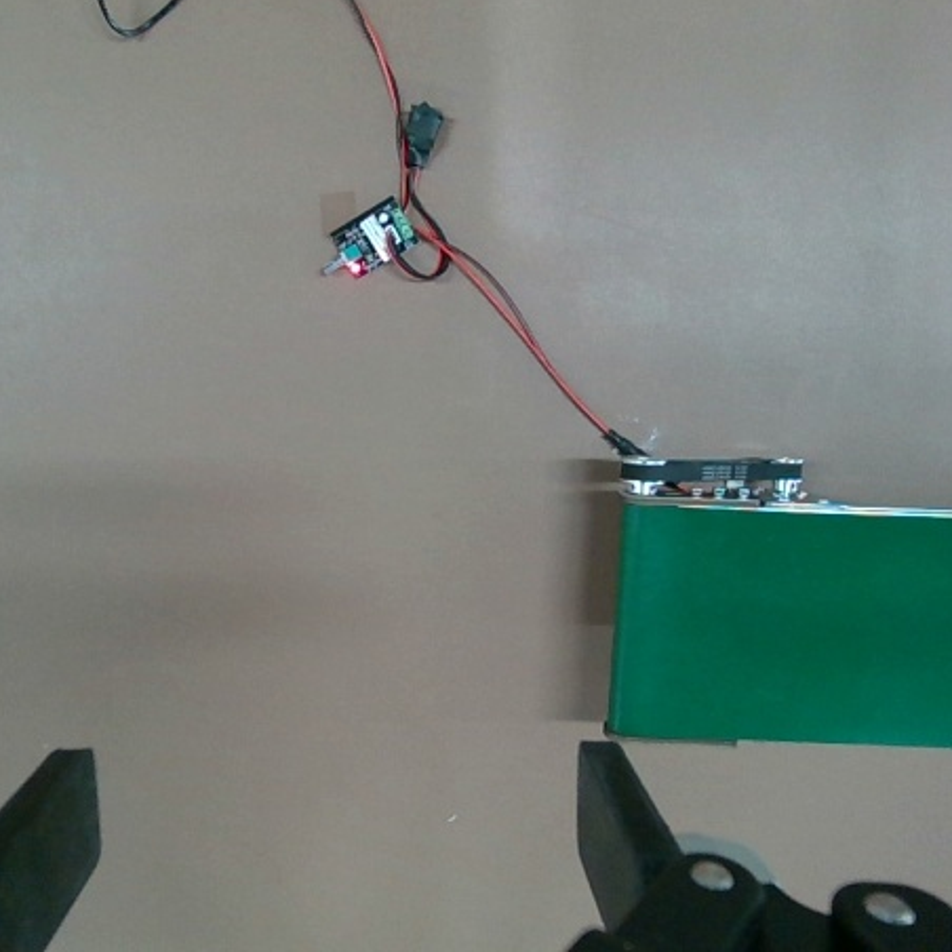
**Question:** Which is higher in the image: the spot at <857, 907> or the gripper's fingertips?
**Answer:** In the image, the gripper's fingertips appear higher than the spot at <857, 907>.

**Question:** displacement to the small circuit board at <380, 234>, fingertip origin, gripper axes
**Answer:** Looks like 0.000 m right, 0.175 m up and 0.392 m forward.

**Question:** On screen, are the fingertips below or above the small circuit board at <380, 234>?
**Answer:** In the picture, the fingertips are below the small circuit board at <380, 234>.

